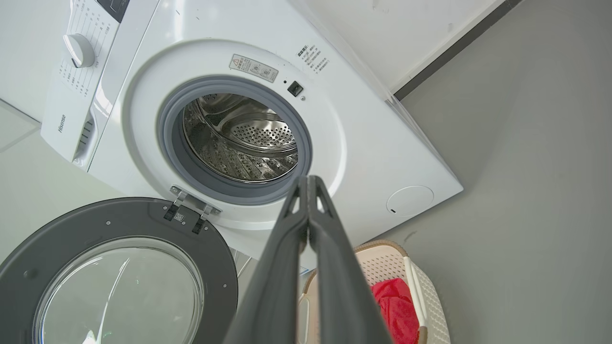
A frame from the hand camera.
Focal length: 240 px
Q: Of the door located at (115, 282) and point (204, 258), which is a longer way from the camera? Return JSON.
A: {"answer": "point (204, 258)"}
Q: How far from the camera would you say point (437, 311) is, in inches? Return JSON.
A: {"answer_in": 16.3}
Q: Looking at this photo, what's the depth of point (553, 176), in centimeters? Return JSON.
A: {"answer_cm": 45.6}
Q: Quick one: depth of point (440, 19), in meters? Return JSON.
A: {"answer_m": 0.836}
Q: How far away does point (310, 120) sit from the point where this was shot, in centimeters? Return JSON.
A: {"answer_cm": 47.4}
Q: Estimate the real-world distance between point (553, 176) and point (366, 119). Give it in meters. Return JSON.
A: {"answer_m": 0.404}
